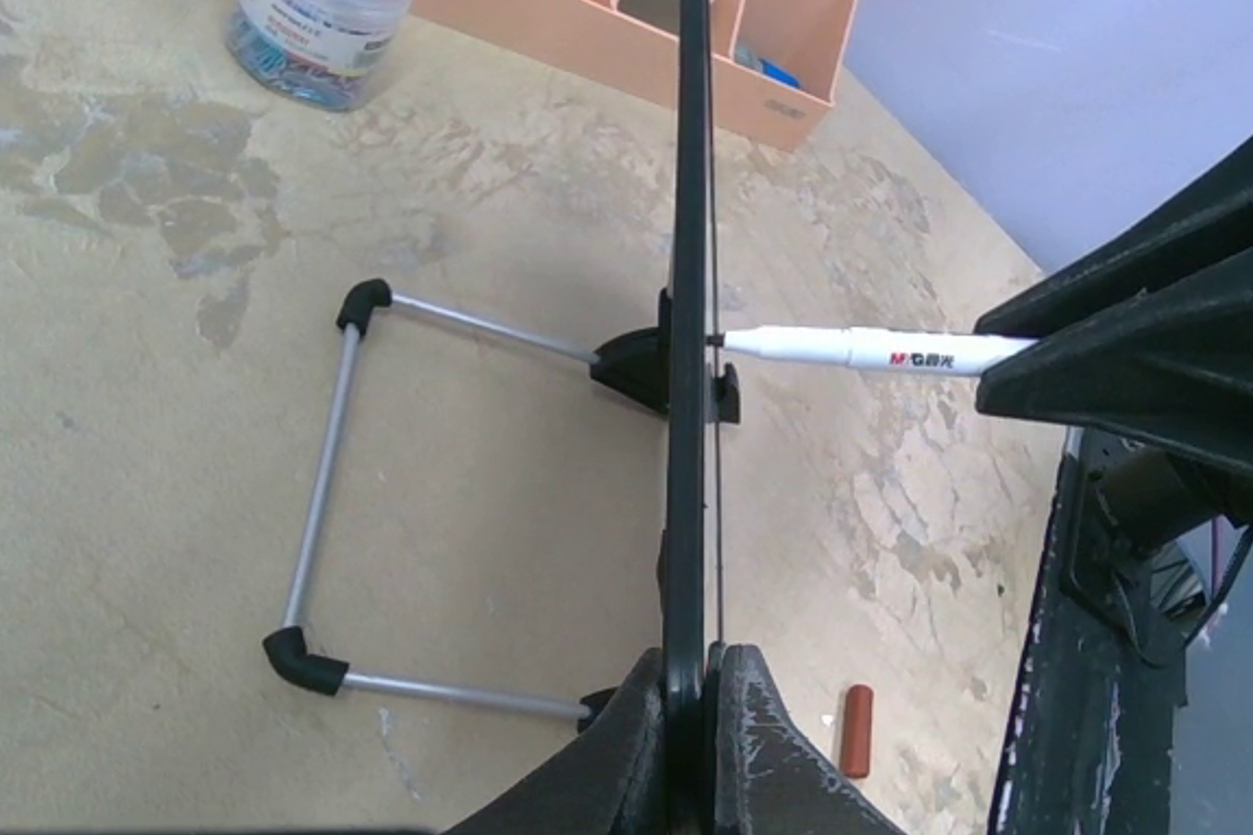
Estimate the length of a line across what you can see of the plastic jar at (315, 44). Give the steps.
True size ~ 6.1 cm
Endpoints: (227, 44), (388, 44)
Apparent size = 388 - 227 = 161 px
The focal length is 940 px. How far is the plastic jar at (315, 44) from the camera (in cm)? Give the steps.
Distance = focal length * true size / apparent size = 940 * 6.1 / 161 = 35.6 cm
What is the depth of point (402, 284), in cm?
37.0
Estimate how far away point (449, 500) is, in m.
0.338
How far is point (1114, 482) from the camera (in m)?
0.610
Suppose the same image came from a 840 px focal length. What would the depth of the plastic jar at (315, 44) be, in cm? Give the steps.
Distance = focal length * true size / apparent size = 840 * 6.1 / 161 = 31.8 cm
